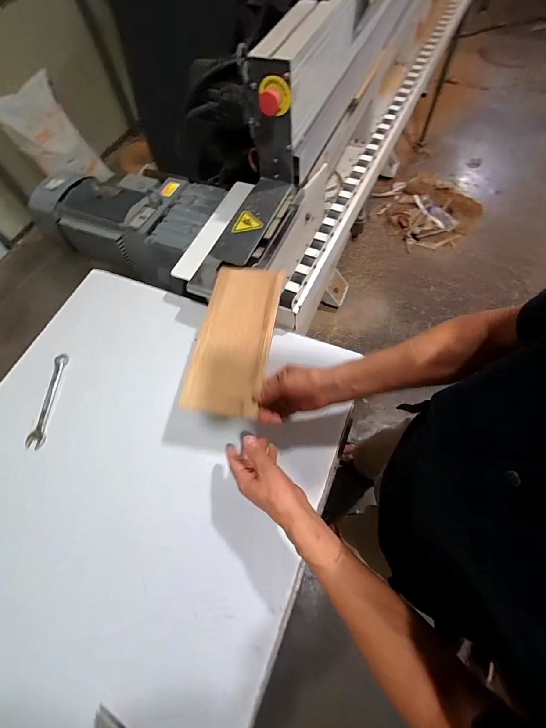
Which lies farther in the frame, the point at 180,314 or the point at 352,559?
the point at 180,314

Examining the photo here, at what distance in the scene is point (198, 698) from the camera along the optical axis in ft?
1.480

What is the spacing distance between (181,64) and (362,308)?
4.560 ft

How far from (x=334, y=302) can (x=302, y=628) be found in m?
1.421

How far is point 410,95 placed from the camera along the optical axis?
974 millimetres

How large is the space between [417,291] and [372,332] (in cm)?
42.2

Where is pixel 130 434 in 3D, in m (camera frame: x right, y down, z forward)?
(-0.311, 0.152, 0.683)

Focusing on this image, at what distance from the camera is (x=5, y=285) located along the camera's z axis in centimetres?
210.3

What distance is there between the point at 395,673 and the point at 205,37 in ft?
6.133

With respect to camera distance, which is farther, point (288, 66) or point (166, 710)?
point (288, 66)

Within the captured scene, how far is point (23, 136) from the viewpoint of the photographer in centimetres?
195.4

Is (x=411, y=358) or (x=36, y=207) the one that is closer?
(x=411, y=358)

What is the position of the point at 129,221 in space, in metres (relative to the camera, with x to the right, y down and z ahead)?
(-0.357, -0.356, 0.783)

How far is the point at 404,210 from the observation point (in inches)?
82.87

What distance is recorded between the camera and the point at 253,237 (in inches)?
25.65

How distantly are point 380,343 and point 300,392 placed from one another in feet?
4.336

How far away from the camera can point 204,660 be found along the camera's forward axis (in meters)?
0.470

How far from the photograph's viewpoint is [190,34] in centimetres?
121.4

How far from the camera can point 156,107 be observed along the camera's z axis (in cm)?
153.1

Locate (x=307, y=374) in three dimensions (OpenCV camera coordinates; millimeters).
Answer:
(53, 16, 478)

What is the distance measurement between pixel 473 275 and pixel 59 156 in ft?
9.153

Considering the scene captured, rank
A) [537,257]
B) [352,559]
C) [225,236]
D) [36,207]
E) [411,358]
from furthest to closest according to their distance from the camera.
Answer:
[537,257], [36,207], [225,236], [411,358], [352,559]

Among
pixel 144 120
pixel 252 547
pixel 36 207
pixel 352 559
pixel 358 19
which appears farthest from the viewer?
pixel 144 120
